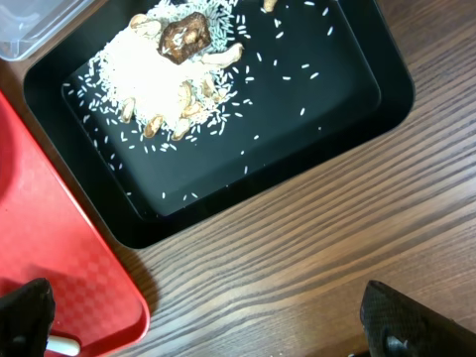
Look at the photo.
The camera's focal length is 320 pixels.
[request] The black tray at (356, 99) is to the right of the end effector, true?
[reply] Yep.
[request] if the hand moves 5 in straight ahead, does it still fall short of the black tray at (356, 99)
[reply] Yep.
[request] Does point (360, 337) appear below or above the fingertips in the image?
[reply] Below.
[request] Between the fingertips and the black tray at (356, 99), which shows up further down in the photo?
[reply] The fingertips.
